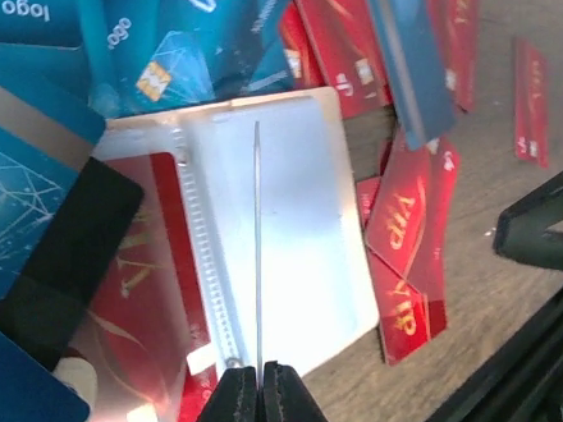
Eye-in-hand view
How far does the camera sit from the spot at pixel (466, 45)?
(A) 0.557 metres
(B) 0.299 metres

B

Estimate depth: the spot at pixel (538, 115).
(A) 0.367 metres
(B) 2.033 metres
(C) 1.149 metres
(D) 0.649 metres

A

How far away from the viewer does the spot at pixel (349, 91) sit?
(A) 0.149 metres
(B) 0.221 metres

B

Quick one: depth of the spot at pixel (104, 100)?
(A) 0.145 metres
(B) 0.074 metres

A

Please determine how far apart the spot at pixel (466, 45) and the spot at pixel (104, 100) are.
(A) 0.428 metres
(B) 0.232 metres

B

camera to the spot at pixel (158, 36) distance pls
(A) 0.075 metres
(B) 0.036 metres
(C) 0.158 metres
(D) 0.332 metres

C

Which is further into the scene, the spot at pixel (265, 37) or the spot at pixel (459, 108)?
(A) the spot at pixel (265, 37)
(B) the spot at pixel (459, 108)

B

